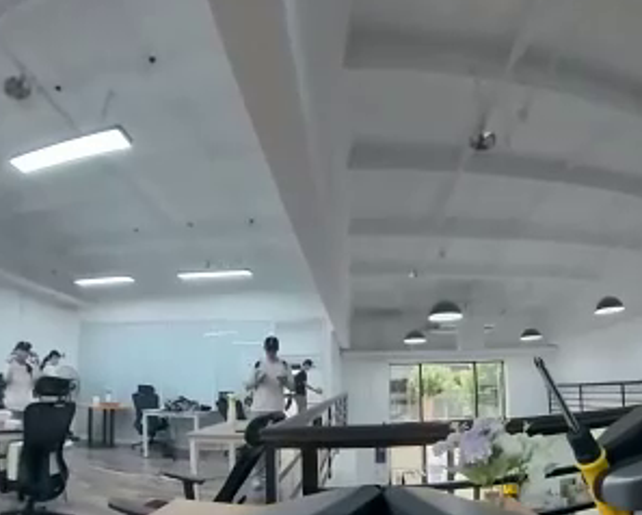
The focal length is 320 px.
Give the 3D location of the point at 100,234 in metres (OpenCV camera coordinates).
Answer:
(-3.931, -0.527, 5.549)

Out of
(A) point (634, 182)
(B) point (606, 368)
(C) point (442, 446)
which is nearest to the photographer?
(C) point (442, 446)

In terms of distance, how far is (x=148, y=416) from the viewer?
4.803 metres

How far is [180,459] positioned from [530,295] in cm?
745.0

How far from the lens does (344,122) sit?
3.313 meters

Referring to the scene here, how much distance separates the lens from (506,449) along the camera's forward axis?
541mm

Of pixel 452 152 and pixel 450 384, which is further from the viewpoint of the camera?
pixel 450 384

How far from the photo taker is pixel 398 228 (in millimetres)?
5049

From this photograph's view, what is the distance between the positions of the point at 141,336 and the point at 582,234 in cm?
810.4

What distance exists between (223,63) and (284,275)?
3994 mm

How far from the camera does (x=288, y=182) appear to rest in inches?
67.58

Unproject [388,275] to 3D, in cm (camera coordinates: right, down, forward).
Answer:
(128.6, 33.7, 623.8)

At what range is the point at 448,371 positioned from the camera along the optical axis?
5.901 meters

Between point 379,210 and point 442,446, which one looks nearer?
point 442,446

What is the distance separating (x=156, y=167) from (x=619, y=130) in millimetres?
5357

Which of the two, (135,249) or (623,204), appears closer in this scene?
(623,204)

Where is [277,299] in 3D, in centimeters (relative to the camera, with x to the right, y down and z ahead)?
(-80.1, 75.7, 600.2)

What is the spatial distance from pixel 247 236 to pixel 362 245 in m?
1.968

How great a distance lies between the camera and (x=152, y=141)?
3581 millimetres

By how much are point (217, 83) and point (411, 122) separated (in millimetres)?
1888

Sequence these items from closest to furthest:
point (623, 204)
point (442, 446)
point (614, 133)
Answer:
point (442, 446) < point (614, 133) < point (623, 204)

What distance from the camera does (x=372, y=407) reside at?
5665 mm

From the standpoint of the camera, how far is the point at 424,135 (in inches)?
134.29
